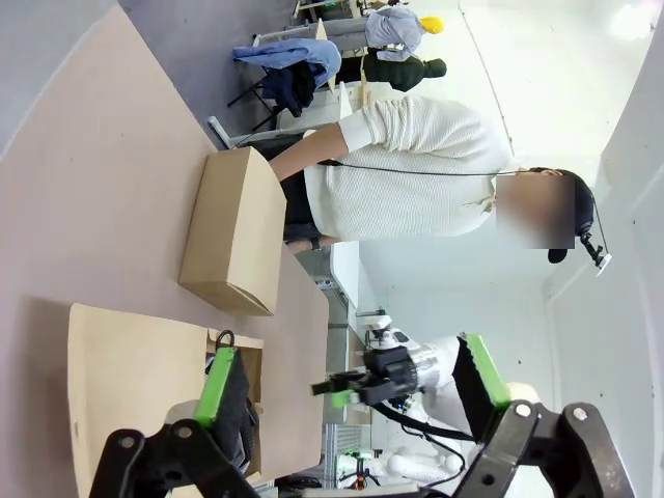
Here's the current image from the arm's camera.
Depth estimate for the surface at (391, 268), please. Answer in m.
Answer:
The surface at (391, 268) sits about 3.730 m away.
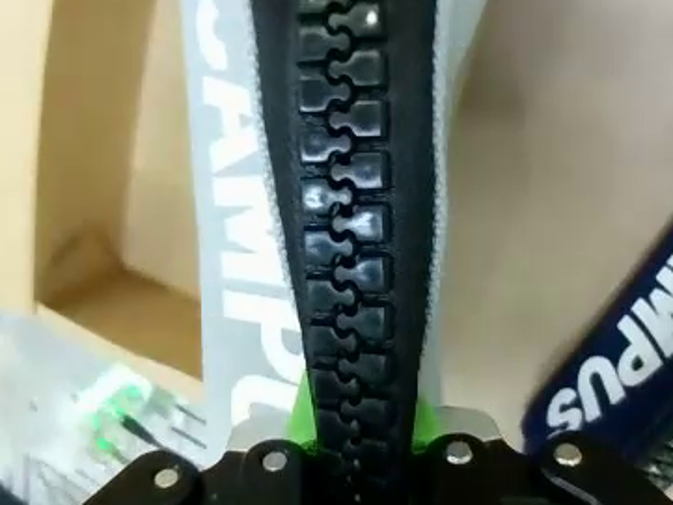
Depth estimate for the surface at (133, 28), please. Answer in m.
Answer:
The surface at (133, 28) sits about 0.352 m away.
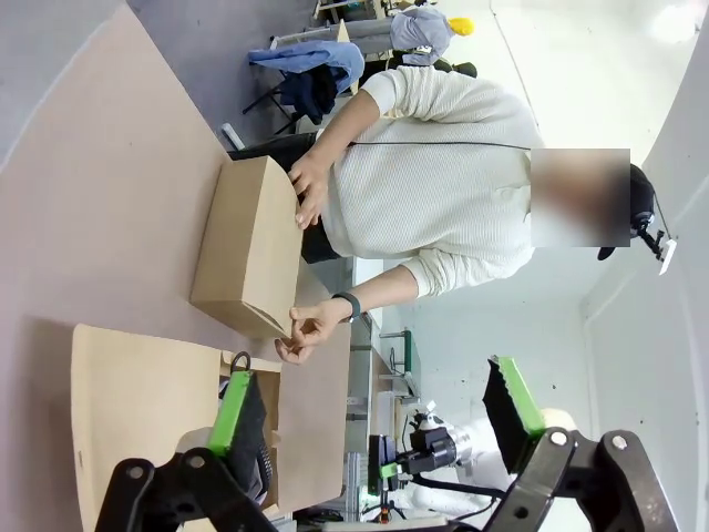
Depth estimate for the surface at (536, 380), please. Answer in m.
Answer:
The surface at (536, 380) sits about 3.422 m away.
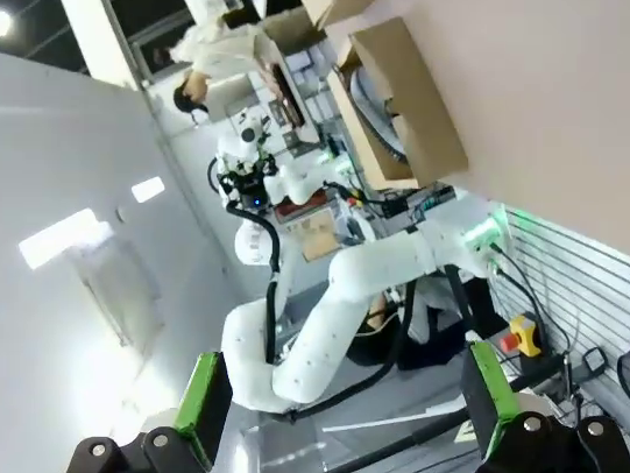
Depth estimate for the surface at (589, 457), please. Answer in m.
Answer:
The surface at (589, 457) sits about 0.075 m away.
